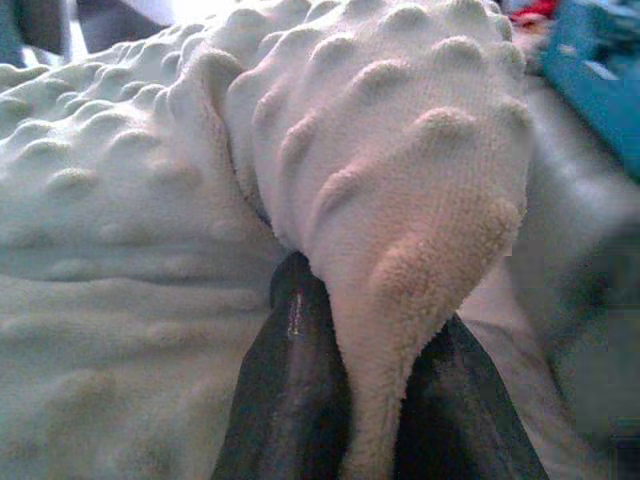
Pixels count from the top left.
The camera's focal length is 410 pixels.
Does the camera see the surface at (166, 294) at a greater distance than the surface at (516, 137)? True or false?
true
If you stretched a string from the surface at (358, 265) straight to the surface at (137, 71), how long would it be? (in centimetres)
roughly 11.0 cm
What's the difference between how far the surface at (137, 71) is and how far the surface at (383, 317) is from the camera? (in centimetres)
roughly 7.3 cm
